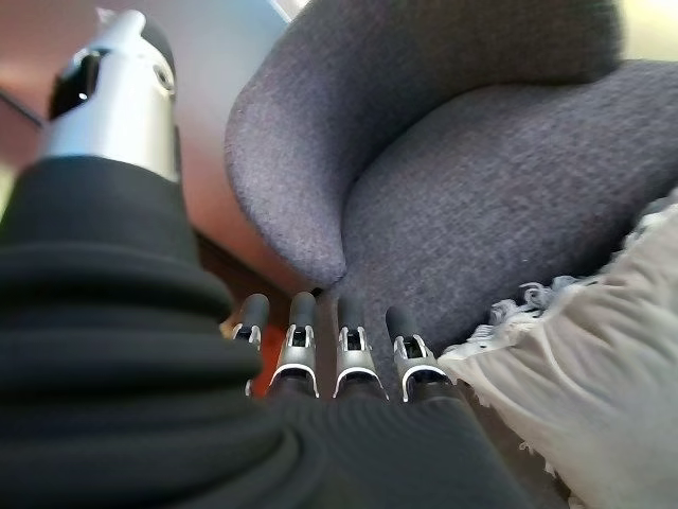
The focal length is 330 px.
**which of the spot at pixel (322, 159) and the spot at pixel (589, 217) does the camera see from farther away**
the spot at pixel (322, 159)

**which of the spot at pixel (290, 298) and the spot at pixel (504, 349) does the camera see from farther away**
the spot at pixel (290, 298)

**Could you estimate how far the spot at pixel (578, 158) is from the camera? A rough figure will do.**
about 44cm

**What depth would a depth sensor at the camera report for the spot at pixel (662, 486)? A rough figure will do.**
about 36cm

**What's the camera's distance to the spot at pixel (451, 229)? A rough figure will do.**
about 51cm

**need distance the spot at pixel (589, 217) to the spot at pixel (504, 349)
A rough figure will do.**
about 19cm

